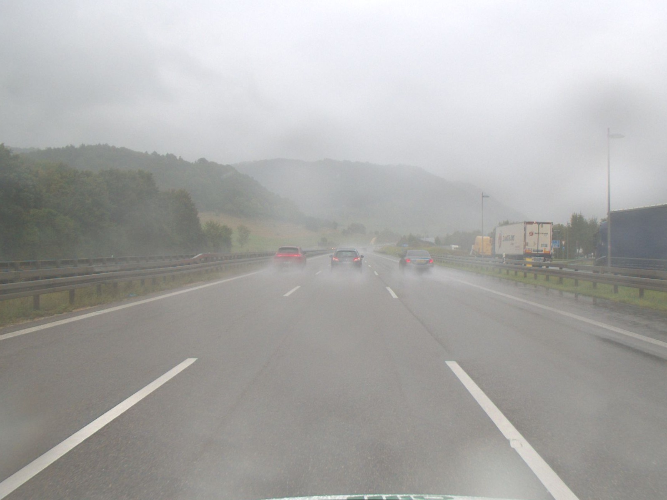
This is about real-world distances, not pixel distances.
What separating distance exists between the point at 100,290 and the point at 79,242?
5996 cm

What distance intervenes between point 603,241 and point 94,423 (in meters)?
39.2

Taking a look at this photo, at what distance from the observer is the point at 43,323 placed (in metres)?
13.4

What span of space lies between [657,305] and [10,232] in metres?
57.3

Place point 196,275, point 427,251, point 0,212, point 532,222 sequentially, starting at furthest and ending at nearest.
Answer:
point 532,222 → point 0,212 → point 427,251 → point 196,275

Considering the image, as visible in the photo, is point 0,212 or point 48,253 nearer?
point 0,212

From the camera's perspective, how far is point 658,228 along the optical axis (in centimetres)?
3208

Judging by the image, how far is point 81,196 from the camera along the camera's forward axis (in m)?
80.3

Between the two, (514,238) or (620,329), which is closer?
(620,329)

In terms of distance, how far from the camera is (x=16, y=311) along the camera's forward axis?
15639 mm

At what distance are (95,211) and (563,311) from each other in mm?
71699

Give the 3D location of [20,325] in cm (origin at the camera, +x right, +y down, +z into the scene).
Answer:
(-618, 141, 1362)

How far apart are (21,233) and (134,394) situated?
62.1 m

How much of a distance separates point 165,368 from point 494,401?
13.8ft

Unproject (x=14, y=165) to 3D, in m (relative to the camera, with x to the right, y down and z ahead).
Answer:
(-26.91, -6.85, 58.22)

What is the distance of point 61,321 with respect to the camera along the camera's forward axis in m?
13.9

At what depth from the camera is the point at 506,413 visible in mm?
6190

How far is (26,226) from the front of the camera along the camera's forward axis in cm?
6640

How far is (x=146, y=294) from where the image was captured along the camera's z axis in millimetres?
21687

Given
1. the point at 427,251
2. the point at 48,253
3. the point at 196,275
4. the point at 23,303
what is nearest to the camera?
the point at 23,303

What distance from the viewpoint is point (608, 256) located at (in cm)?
3916

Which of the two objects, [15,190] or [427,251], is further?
[15,190]

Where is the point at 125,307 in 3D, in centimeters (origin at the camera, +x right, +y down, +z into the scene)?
(-517, 137, 1706)
